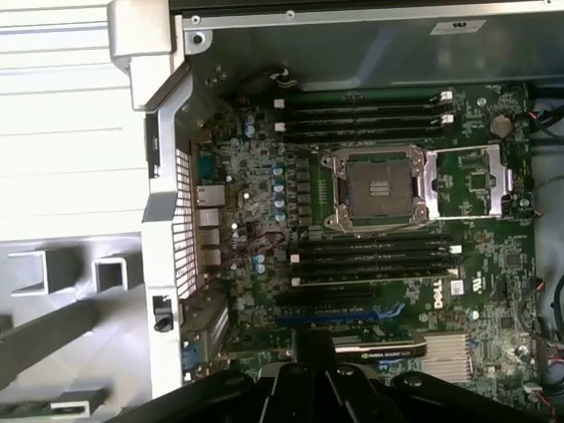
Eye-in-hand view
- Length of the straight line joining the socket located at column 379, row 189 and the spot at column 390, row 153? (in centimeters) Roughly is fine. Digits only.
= 3
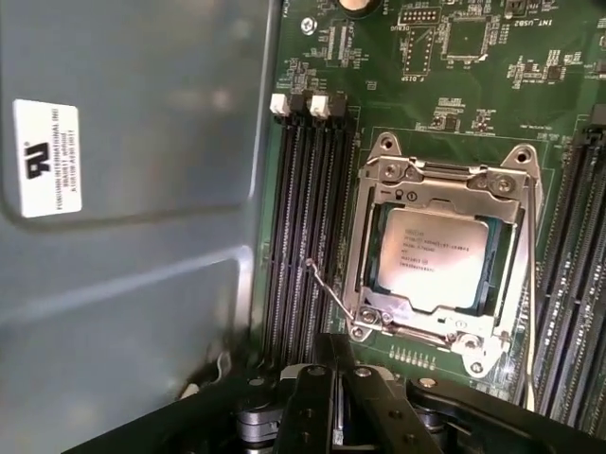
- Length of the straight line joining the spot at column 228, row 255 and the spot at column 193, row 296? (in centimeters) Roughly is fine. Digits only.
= 3
